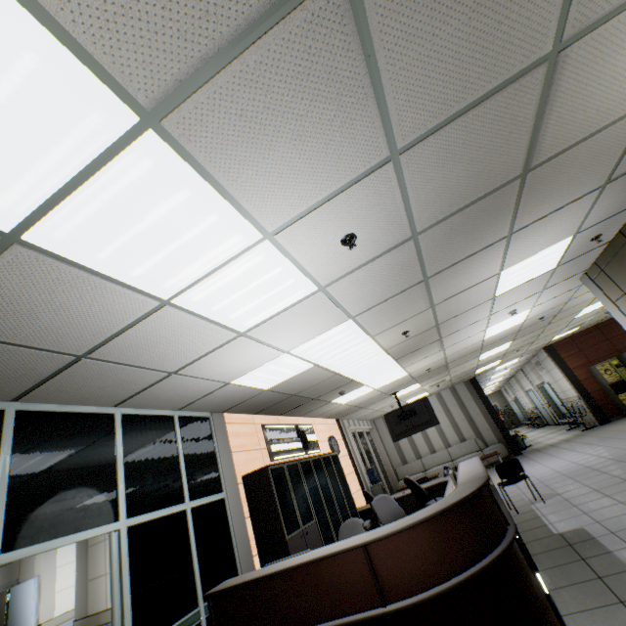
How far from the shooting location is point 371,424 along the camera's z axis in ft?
47.2

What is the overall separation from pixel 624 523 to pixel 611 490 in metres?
1.59

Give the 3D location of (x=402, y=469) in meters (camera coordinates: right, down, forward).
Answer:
(3.91, 6.85, 13.66)

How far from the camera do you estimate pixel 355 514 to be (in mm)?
7113

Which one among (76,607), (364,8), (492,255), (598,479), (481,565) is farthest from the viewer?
(598,479)

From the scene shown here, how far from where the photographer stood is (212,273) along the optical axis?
2414 millimetres

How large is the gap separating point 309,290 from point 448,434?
13.2 meters

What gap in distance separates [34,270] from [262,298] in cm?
159

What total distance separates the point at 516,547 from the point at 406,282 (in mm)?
2697

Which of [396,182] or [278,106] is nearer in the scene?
[278,106]

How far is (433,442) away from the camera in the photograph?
44.9 feet

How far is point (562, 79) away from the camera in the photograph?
6.47 ft

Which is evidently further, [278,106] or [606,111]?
[606,111]

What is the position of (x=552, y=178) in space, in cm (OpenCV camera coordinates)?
(218, -123, 285)

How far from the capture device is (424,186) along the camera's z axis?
2367 millimetres

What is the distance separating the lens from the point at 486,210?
9.64ft

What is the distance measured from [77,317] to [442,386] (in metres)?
13.1

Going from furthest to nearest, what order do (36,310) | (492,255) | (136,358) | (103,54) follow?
(492,255), (136,358), (36,310), (103,54)

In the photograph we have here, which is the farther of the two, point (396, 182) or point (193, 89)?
point (396, 182)

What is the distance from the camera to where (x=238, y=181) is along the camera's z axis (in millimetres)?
1807

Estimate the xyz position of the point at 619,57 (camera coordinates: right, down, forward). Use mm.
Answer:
(1932, -1611, 1972)

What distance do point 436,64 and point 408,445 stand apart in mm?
14833

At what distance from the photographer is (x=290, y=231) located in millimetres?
2291
